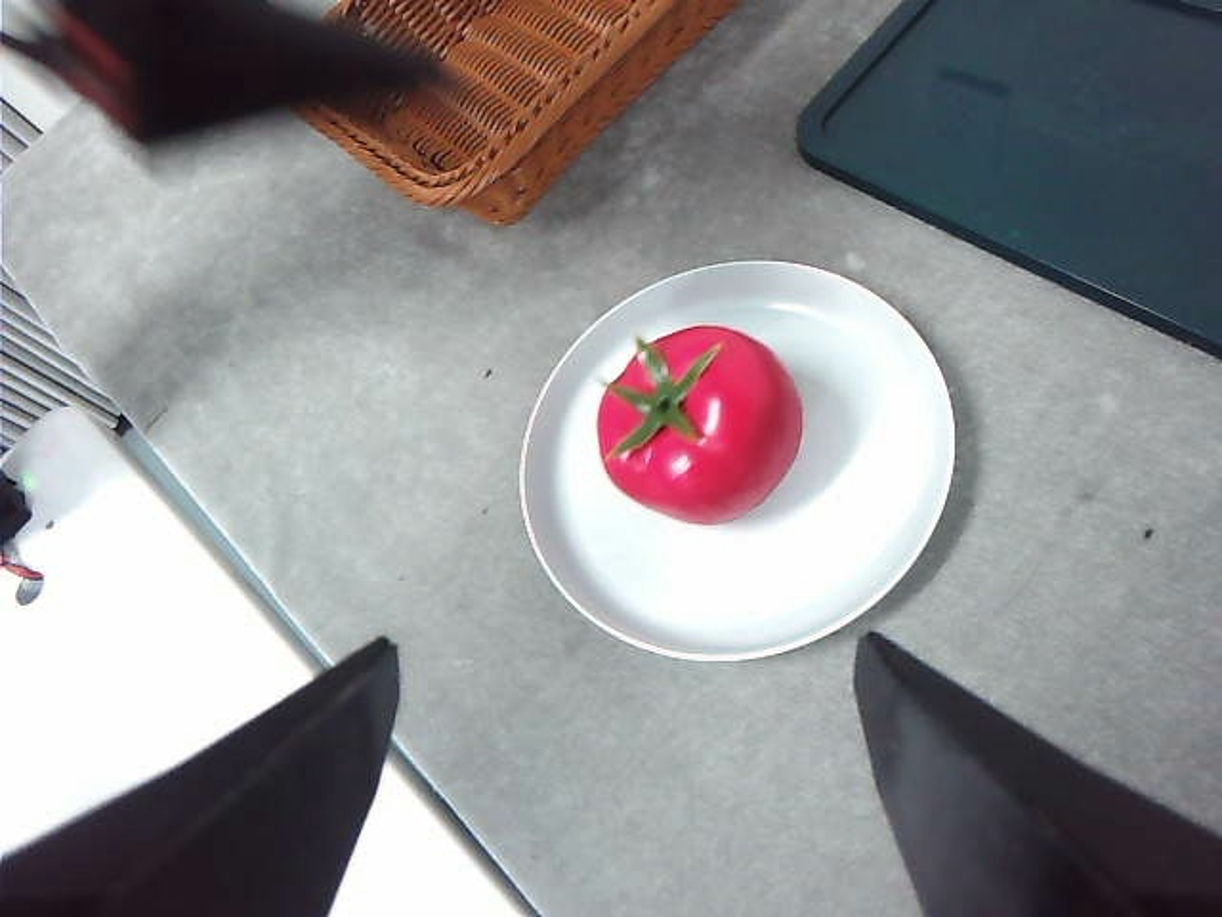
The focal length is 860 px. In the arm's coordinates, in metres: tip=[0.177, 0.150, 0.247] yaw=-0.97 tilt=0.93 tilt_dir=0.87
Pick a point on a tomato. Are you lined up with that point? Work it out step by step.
Tomato: at (699, 421)
Where the gripper would land if lowered straight down: (834, 834)
Offset right in the picture ~ -0.025 m
Offset up in the picture ~ 0.136 m
Picture right, in the arm's axes = (cos(yaw), sin(yaw)) = (cos(-0.97), sin(-0.97)) = (0.565, -0.825)
Picture up, in the arm's axes = (-sin(yaw), cos(yaw)) = (0.825, 0.565)
Move = offset right * picture right + offset up * picture up = -0.025 * (0.565, -0.825) + 0.136 * (0.825, 0.565) = (0.098, 0.097) m
Target = tip + move = (0.177, 0.150) + (0.098, 0.097) = (0.275, 0.247) m
Length of the move = sqrt(0.098**2 + 0.097**2) = 0.138 m
Lined up (within 0.02 m)? 0.138 >= 0.02, so no
